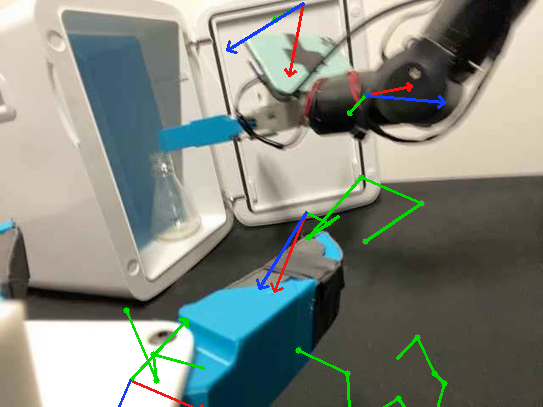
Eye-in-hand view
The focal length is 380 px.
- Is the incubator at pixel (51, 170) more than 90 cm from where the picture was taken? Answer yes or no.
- No.
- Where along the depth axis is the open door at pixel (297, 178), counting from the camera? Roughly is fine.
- About 67 cm.
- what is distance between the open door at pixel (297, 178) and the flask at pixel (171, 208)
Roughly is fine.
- About 22 cm.
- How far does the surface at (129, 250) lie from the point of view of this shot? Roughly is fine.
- About 46 cm.
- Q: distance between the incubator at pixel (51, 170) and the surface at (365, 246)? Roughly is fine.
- About 41 cm.
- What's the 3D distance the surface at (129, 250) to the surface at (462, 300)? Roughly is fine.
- About 38 cm.
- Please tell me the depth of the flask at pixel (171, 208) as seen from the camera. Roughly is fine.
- About 63 cm.
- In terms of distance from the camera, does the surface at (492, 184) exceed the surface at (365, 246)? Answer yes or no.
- Yes.
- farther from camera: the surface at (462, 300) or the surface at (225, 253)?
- The surface at (225, 253).
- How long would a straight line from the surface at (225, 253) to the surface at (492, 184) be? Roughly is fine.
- About 48 cm.
